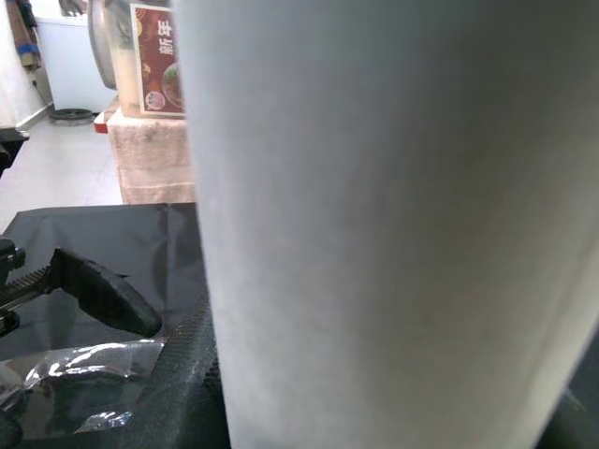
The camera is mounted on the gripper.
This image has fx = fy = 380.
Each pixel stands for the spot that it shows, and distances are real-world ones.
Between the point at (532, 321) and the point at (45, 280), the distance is 8.7 in.
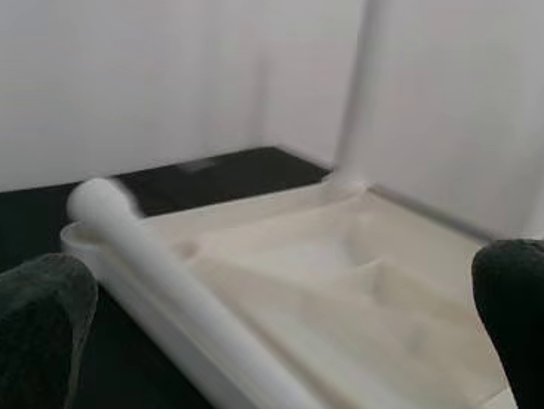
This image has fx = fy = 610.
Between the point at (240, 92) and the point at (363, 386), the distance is 19.1 in.
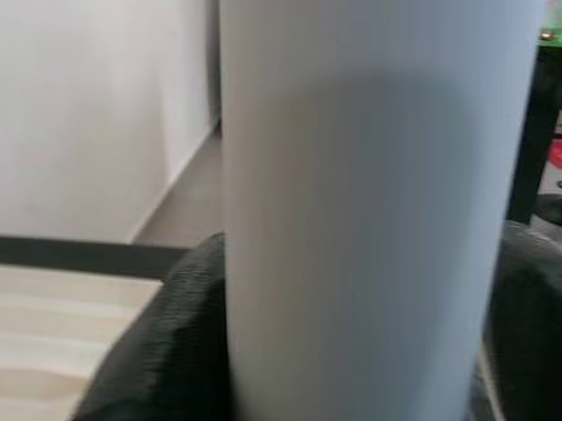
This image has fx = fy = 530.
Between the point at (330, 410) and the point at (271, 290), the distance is 0.6 in.
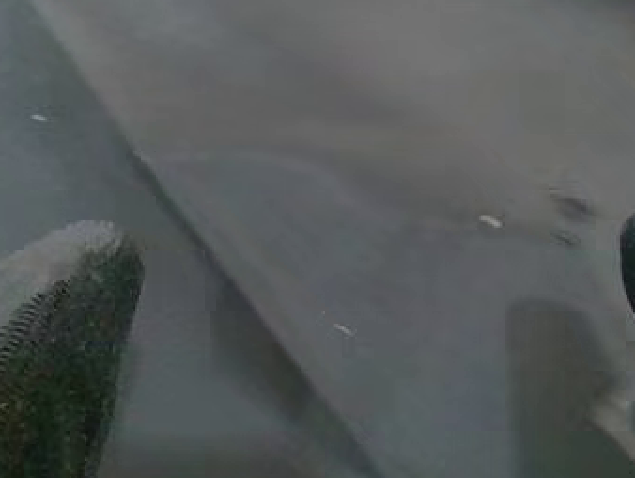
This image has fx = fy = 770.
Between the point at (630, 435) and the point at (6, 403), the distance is 3.6 in.
